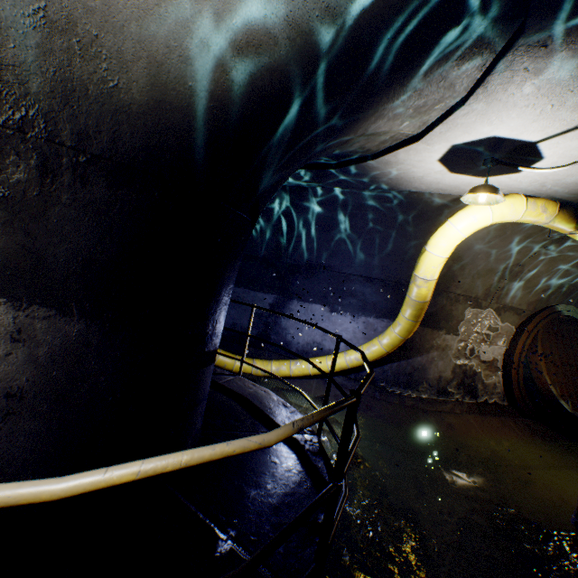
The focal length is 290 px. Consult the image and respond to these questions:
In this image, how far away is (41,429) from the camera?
1.76 meters

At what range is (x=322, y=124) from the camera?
2479 millimetres

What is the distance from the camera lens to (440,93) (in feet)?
8.92

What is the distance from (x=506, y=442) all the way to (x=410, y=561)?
480 centimetres

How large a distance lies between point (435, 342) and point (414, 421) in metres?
1.82

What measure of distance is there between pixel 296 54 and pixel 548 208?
4554mm

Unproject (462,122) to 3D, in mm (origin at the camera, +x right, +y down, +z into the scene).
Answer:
(1809, -1734, 3008)

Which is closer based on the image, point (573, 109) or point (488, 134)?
point (573, 109)

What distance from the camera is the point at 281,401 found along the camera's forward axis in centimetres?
427

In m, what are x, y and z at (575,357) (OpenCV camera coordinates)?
(7.46, 1.77, 7.52)

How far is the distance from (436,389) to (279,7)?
24.6ft

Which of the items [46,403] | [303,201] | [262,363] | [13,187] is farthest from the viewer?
[262,363]

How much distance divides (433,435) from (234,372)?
4604 millimetres

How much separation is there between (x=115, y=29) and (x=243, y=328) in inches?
284

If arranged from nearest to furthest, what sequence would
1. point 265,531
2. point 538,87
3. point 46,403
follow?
point 46,403
point 265,531
point 538,87

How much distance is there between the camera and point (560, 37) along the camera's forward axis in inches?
76.7

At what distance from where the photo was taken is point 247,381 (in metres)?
4.77

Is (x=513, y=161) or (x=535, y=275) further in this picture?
(x=535, y=275)

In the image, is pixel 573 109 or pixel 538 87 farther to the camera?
pixel 573 109

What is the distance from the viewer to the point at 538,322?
7.18 metres

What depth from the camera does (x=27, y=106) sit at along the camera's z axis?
1448 mm

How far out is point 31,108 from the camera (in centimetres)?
146

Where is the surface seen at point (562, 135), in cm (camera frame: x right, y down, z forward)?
(273, -154, 289)
